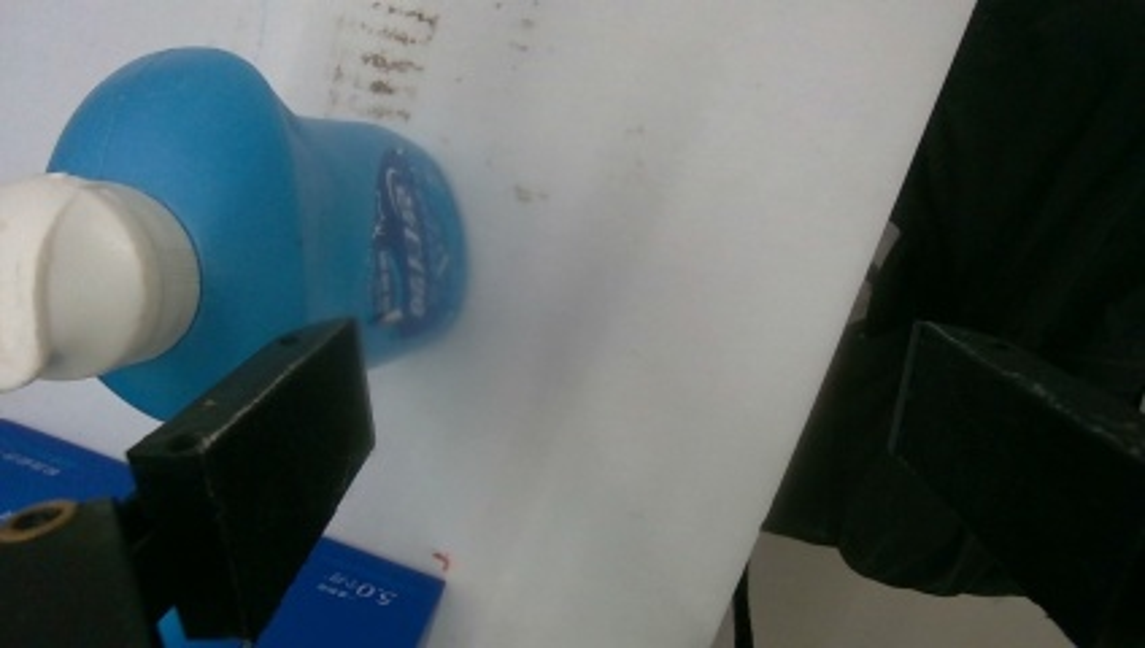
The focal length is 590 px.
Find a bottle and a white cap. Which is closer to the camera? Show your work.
Bottle: pixel (225, 222), depth: about 11.0 cm
White cap: pixel (98, 252), depth: about 8.9 cm
Depths: 8.9 < 11.0
Closer to the camera: white cap
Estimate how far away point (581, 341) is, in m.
0.277
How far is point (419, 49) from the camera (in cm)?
26.2
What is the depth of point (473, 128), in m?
0.266
